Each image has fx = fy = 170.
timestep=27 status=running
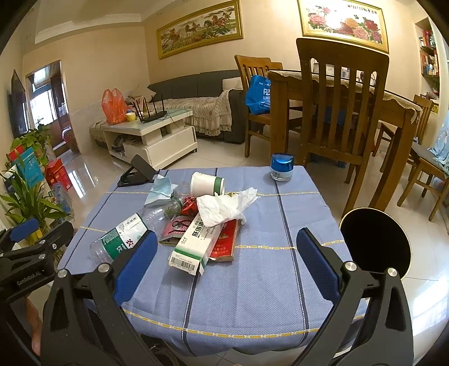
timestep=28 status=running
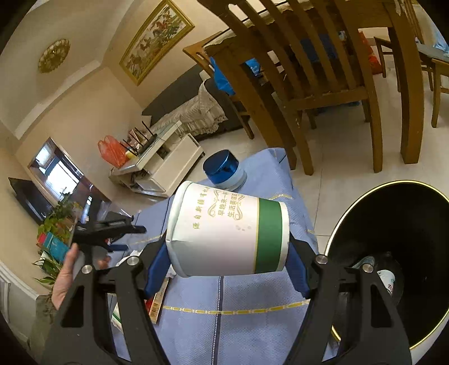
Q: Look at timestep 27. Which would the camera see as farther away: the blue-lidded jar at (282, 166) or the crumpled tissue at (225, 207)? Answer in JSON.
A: {"value": "blue-lidded jar"}
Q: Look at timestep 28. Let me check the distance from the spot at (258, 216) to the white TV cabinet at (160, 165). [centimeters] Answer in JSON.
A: {"value_cm": 146.8}
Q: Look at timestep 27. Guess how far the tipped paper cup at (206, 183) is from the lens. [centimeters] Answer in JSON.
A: {"value_cm": 38.7}
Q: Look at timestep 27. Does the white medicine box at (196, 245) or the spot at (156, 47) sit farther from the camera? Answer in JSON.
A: {"value": "spot at (156, 47)"}
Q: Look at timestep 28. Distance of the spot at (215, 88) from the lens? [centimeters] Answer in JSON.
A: {"value_cm": 139.6}
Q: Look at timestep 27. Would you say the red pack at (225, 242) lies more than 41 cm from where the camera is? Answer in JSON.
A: {"value": false}
